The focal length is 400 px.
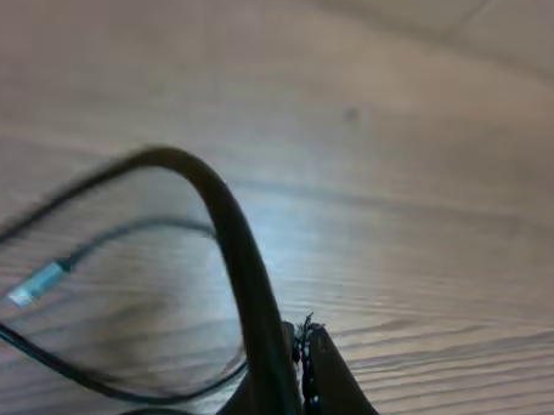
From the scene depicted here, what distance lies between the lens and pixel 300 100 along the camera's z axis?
0.333m

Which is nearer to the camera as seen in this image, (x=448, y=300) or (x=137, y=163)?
(x=137, y=163)

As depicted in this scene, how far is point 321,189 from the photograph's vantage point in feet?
1.059

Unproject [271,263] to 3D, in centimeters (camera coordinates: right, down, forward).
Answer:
(-0.4, 4.3, 30.1)

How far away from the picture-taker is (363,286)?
0.316 metres

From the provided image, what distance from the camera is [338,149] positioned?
334mm

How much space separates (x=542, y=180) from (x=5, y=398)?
0.480 m

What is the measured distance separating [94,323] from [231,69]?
213 mm

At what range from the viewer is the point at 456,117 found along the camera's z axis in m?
0.373

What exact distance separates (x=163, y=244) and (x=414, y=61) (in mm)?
286

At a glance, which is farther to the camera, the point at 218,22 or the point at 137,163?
the point at 218,22

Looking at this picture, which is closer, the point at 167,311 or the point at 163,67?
the point at 167,311

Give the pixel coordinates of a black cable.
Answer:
(225,216)

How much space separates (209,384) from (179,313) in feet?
0.172

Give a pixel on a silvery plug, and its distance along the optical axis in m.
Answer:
[38, 284], 0.261 m

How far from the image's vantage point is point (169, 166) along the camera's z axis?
0.290 meters

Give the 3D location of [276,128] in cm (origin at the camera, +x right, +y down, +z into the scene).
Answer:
(0.0, -6.5, 32.3)

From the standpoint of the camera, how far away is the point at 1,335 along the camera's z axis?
251 mm

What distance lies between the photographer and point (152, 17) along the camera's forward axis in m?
0.314
